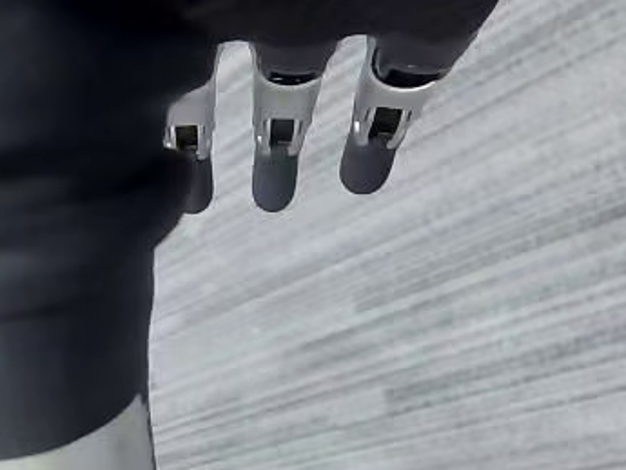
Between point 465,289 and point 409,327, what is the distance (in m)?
0.07

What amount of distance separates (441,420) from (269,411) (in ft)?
0.68

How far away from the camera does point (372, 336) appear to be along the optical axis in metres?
0.62

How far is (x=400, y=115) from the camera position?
0.15 m

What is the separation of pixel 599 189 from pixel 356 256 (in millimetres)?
231

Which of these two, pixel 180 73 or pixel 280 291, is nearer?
pixel 180 73

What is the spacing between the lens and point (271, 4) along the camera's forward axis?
65 millimetres

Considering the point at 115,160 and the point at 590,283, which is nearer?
the point at 115,160

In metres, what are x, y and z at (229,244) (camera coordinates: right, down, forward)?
(-0.113, 0.011, 0.739)

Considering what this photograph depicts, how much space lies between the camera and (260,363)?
2.241ft

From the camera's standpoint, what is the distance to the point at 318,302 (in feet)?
2.17

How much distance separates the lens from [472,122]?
62.1cm

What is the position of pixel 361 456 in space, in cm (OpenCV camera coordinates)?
(5.4, 24.3, 60.0)

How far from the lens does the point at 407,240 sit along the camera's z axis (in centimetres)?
62.6

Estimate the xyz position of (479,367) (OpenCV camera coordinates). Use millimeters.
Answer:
(161, 131, 568)

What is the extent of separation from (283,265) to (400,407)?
218mm

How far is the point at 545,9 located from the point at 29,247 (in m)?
0.65

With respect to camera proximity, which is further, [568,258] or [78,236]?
[568,258]

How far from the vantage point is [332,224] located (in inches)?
26.41

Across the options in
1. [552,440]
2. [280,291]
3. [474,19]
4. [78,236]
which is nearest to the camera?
[78,236]

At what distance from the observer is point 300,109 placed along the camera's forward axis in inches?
5.98

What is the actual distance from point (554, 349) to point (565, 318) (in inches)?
1.17

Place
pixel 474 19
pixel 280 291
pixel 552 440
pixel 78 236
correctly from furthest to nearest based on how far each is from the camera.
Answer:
1. pixel 280 291
2. pixel 552 440
3. pixel 474 19
4. pixel 78 236
